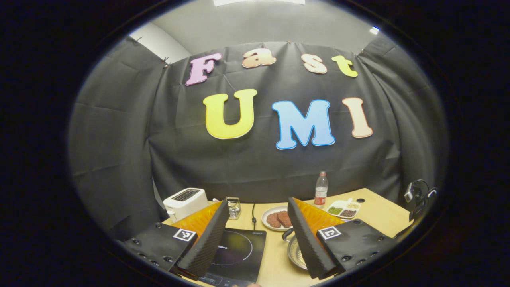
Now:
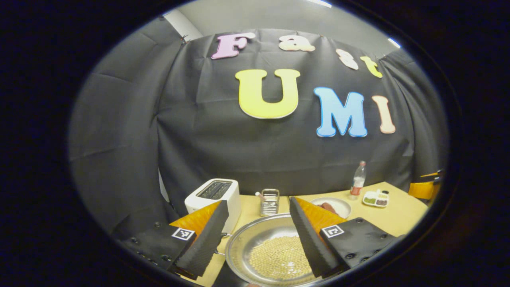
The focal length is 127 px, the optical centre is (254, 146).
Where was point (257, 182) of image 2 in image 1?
[225, 191]
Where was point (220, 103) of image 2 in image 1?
[193, 128]
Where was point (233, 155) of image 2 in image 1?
[205, 169]
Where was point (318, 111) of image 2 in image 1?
[277, 126]
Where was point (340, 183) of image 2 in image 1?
[306, 192]
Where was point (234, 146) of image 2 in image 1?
[205, 162]
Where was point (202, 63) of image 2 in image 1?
[178, 90]
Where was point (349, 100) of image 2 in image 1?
[311, 109]
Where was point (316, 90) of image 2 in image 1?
[274, 105]
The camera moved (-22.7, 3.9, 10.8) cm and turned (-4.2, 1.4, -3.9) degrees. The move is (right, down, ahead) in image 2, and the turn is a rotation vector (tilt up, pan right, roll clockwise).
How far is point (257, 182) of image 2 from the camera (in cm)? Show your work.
Same point in image 1: (225, 191)
Lens distortion: too large to triangulate
Estimated depth ≈ 65.6 cm
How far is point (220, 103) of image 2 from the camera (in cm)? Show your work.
Same point in image 1: (193, 128)
Lens distortion: too large to triangulate
Estimated depth ≈ 61.9 cm
